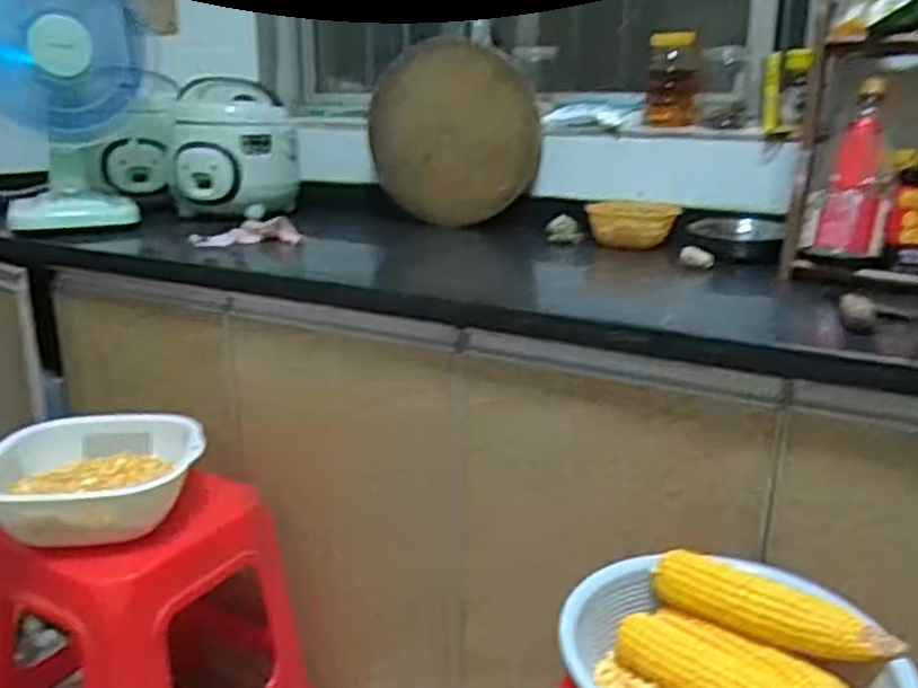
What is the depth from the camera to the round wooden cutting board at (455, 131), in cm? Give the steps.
Edge pixels: (455, 36), (455, 227)
Actual size across the line of sight ≈ 36.0 cm
Size in pixels = 227 - 36 = 191 px
Focal length ≈ 790 px
Depth = focal length × actual size / size in pixels = 790 × 36.0 / 191 = 148.9 cm
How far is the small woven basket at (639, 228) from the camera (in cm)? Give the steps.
Edge pixels: (584, 207), (682, 213)
Actual size across the line of sight ≈ 16.8 cm
Size in pixels = √((682 - 584)² + (213 - 207)²) = 98 px
Depth = focal length × actual size / size in pixels = 790 × 16.8 / 98 = 135.4 cm
